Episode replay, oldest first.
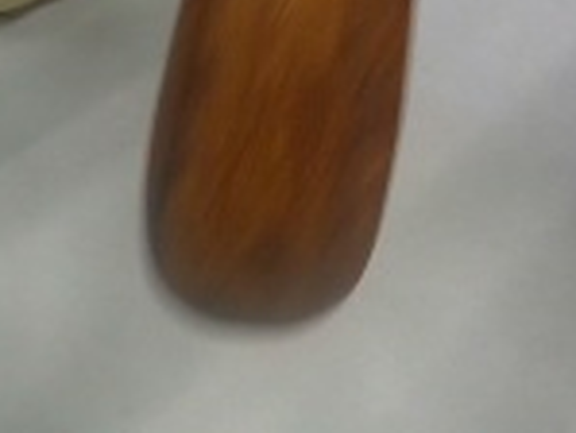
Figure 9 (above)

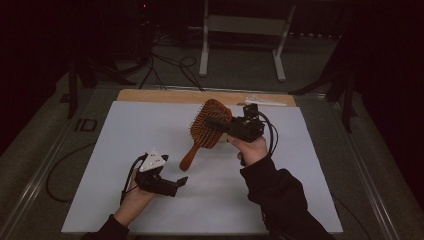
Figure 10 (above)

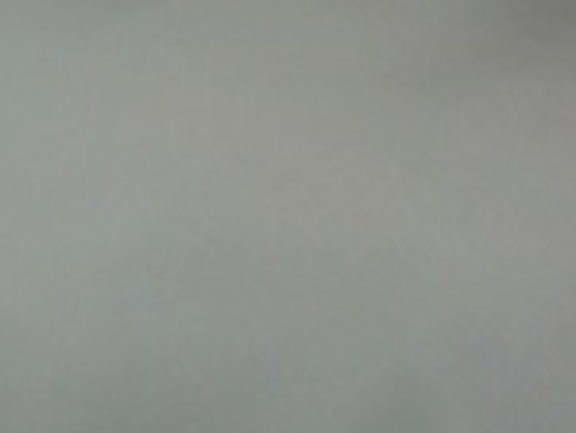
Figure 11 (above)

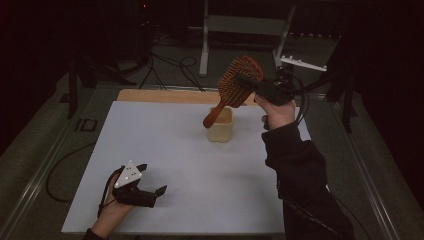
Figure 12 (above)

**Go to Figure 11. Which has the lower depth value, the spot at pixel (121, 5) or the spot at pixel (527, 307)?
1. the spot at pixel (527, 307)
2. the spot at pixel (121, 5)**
1

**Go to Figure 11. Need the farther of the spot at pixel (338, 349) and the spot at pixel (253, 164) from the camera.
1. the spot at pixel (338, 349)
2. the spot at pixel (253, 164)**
2

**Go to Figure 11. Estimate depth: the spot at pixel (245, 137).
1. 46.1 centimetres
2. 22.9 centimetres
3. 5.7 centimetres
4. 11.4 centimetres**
2

